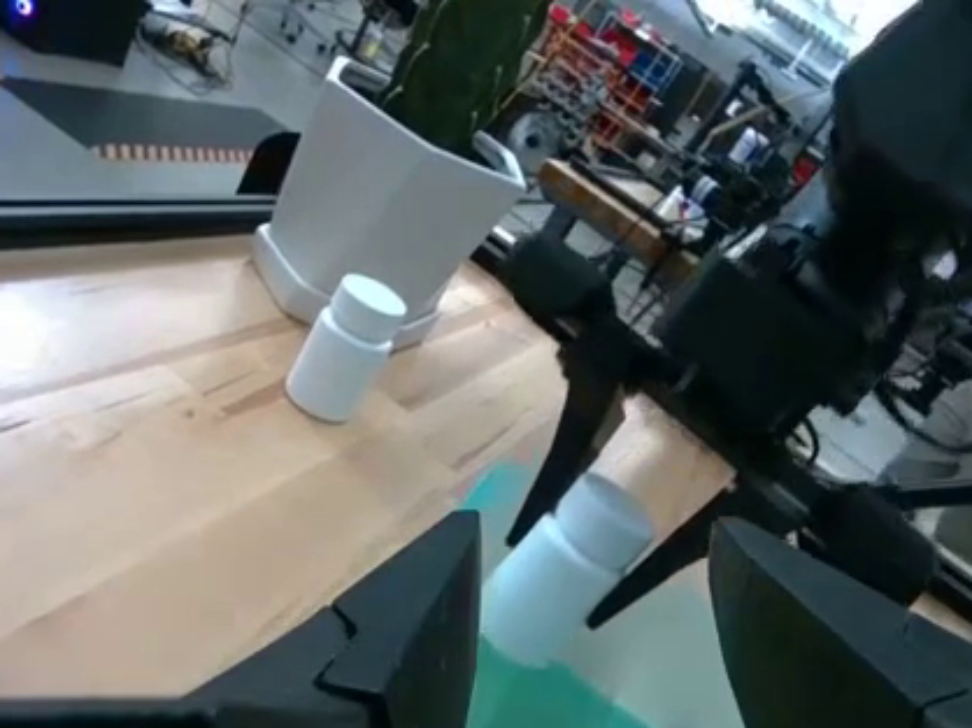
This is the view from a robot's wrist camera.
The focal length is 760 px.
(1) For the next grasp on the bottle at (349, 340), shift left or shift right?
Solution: Left.
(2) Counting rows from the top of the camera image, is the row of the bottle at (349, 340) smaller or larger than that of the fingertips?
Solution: Smaller.
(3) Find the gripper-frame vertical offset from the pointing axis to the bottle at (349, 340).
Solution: Down by 35 millimetres.
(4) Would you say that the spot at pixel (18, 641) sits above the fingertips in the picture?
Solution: Nope.
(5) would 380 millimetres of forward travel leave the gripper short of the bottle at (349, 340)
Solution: Nope.
